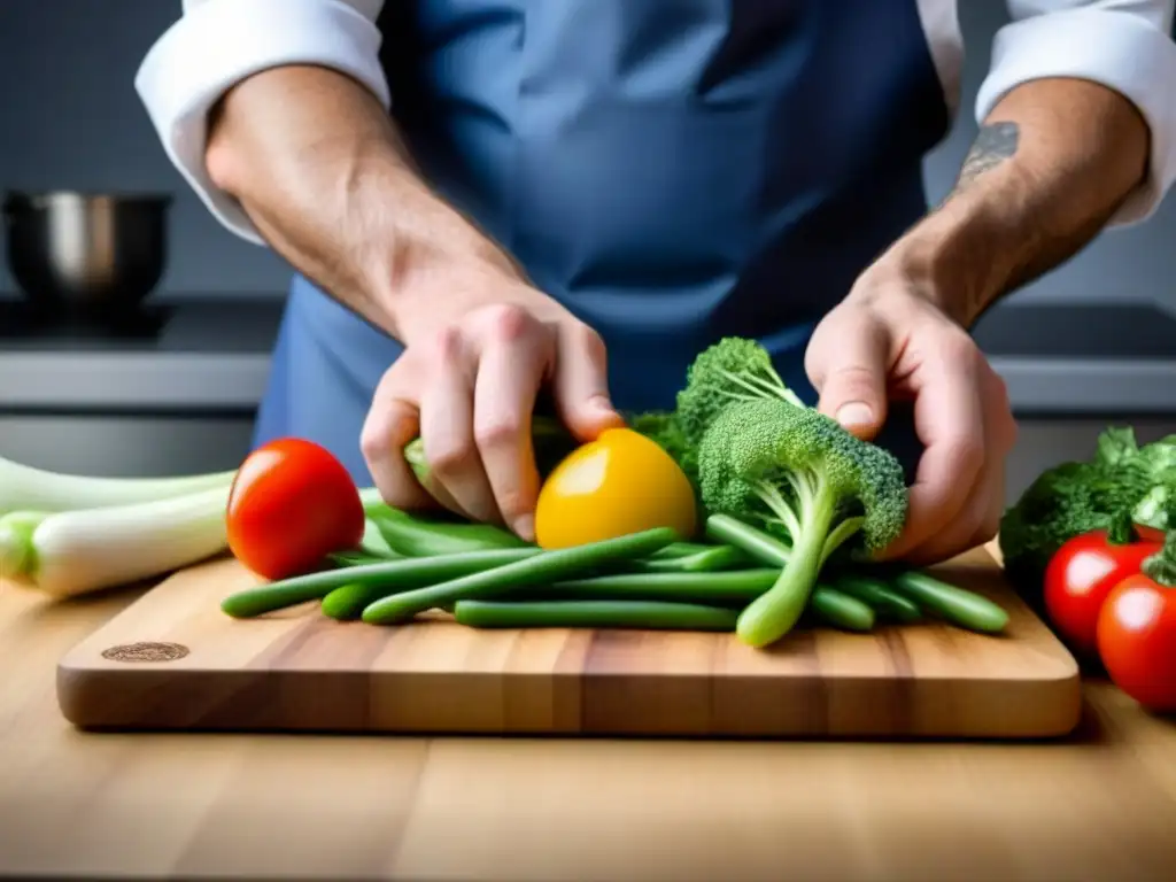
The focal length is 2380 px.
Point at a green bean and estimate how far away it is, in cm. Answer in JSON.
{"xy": [520, 574], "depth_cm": 92.6}
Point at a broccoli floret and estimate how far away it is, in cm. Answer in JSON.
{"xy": [797, 496], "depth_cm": 97.4}
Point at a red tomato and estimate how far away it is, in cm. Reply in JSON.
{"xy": [292, 508], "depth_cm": 99.2}
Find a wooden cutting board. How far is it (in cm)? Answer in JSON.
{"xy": [558, 677], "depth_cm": 87.0}
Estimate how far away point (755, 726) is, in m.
0.872
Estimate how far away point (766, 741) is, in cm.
87.3
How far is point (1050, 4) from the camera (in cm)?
129.5
